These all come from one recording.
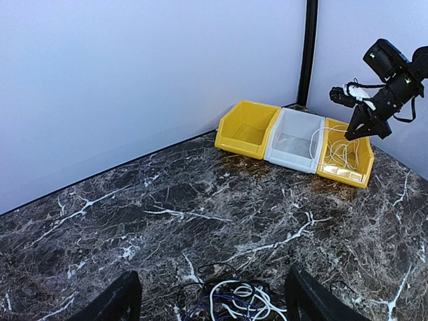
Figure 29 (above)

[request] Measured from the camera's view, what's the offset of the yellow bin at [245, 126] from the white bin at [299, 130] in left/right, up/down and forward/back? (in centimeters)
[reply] 14.1 left / 1.5 up / 6.2 forward
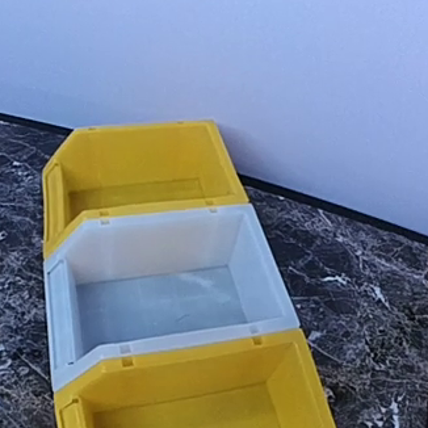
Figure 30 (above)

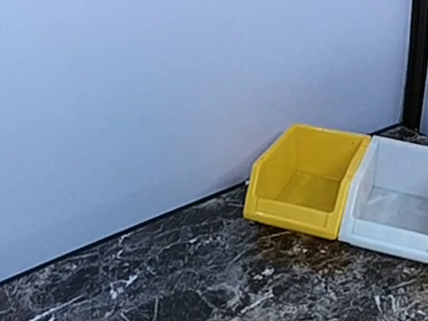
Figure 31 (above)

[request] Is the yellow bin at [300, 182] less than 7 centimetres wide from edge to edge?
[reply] No
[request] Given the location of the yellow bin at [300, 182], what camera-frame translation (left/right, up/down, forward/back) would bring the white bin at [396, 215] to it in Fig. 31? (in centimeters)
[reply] 12.0 left / 4.9 up / 7.6 forward
